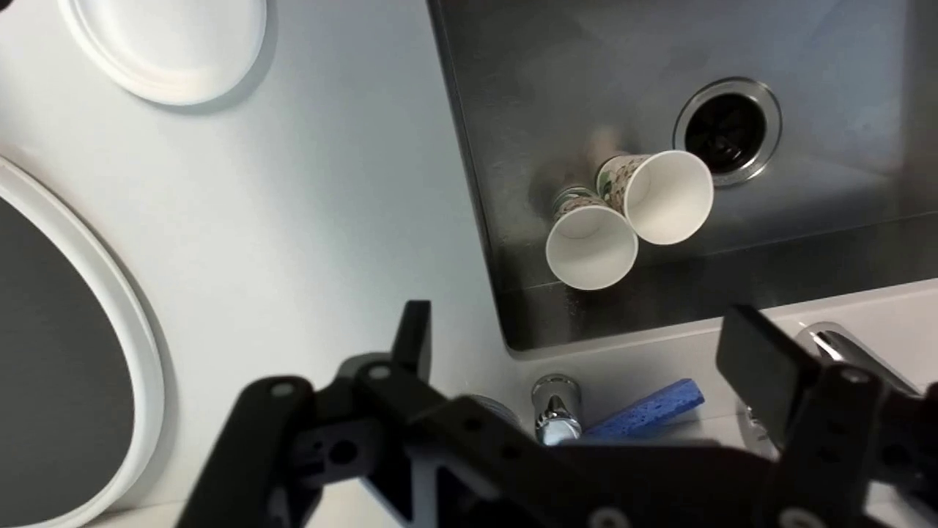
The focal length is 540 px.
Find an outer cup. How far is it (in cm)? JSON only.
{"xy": [656, 185], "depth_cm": 58.6}
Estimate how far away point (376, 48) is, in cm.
41.0
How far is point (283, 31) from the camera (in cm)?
40.8
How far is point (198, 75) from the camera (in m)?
0.417
